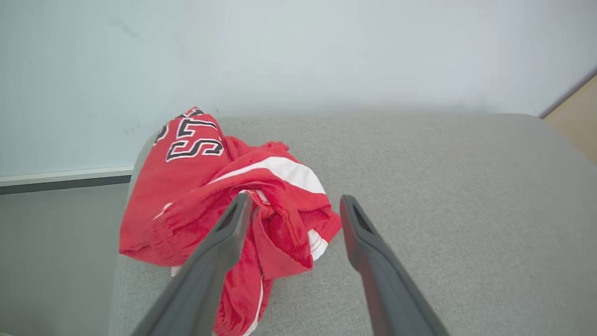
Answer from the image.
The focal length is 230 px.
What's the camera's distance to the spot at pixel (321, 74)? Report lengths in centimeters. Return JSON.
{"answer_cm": 47.5}

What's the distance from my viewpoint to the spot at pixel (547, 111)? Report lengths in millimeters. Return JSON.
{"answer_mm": 670}

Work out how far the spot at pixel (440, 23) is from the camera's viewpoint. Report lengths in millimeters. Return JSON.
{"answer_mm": 415}

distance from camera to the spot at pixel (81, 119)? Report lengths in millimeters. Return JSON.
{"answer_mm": 467}

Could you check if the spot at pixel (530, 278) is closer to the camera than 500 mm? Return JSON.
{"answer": true}

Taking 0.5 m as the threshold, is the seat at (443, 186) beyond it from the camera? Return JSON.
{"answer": false}

